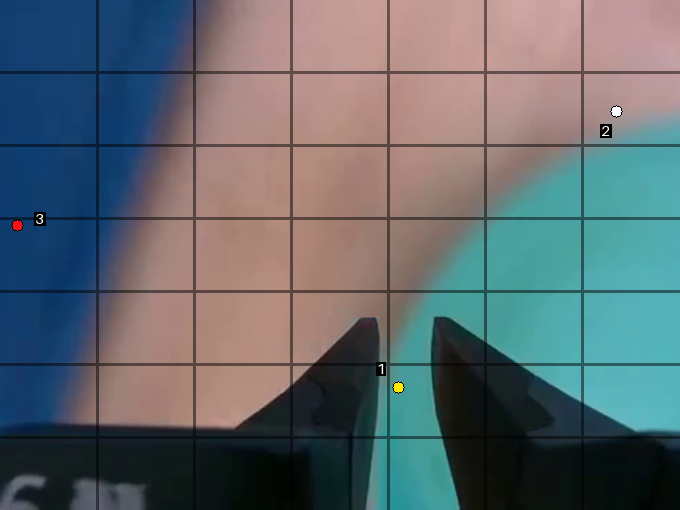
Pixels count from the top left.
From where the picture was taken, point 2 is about 18.7 centimeters away.
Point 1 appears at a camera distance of 20.2 centimeters.
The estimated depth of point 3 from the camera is 17.6 centimeters.
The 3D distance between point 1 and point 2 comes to 15.0 centimeters.
